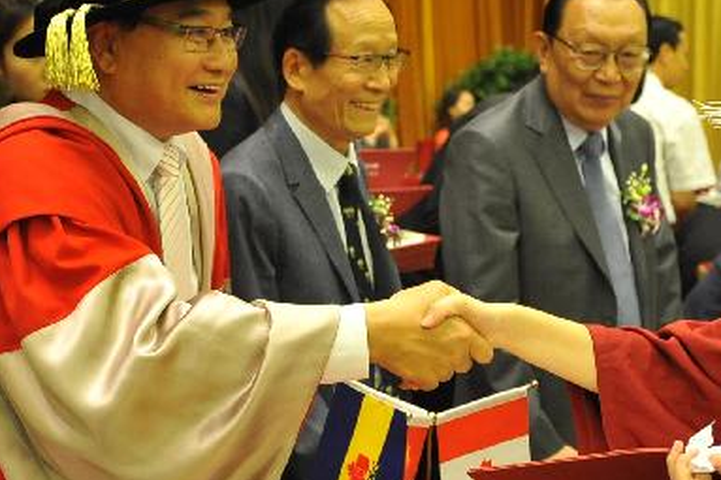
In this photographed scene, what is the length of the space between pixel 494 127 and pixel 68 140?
1.39 meters

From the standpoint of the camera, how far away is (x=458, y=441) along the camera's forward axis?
180cm

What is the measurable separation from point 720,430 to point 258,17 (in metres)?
1.42

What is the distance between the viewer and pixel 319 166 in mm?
2712

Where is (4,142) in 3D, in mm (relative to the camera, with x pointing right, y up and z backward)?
(-461, 128, -1906)

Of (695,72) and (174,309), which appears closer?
(174,309)

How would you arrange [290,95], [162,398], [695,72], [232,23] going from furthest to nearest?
[695,72], [290,95], [232,23], [162,398]

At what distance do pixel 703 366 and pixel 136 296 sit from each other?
2.26ft

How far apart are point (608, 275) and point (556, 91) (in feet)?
1.34

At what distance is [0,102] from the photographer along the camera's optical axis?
425 centimetres

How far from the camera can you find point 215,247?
223 centimetres

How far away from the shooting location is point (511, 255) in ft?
10.00

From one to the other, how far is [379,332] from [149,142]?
42cm

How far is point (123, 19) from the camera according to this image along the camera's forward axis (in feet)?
6.54

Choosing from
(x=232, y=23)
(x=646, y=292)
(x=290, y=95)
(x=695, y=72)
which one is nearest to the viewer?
(x=232, y=23)

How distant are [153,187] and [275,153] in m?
0.58

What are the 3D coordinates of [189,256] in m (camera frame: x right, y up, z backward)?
(-0.25, -0.02, -2.13)

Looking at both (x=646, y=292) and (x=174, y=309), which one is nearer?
(x=174, y=309)

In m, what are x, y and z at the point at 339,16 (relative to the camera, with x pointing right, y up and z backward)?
(-0.04, 0.41, -2.73)

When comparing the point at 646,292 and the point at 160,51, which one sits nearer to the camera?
the point at 160,51

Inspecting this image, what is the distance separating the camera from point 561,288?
10.1 feet

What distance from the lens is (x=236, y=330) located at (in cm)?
177

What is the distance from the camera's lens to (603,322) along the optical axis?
3.15 metres
